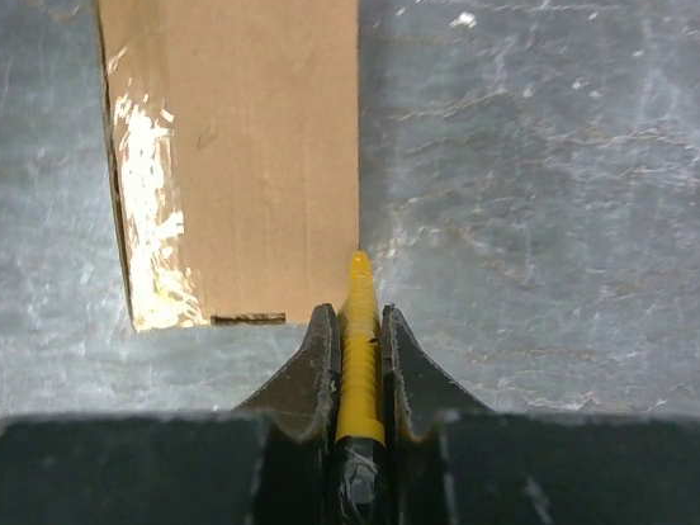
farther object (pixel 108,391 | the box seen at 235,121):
pixel 108,391
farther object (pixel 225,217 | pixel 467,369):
pixel 467,369
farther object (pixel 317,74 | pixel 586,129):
pixel 586,129
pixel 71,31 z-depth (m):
0.221
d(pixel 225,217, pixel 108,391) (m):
0.132
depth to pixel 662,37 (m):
0.237
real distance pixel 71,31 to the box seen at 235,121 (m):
0.103
